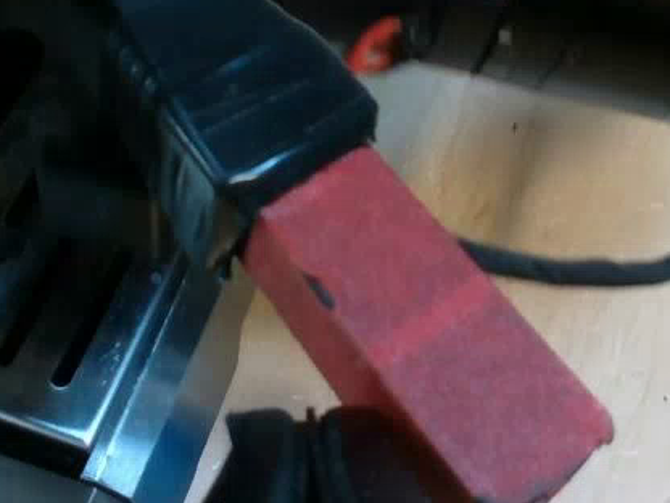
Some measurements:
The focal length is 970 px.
The distance from the camera to the surface at x=369, y=413 comes out to 4.4 in.
From where the picture was taken, the surface at x=506, y=282 is about 13.6 in away.
From where the picture was taken, the surface at x=256, y=387 is about 12.2 in away.
As the crow flies, the surface at x=506, y=282 to the surface at x=256, y=208 is 9.2 in.
Measured in 3D, the distance from the surface at x=168, y=365 to the surface at x=256, y=387 is 2.5 in.
From the viewpoint of this photo, the surface at x=579, y=329 is 13.4 in away.
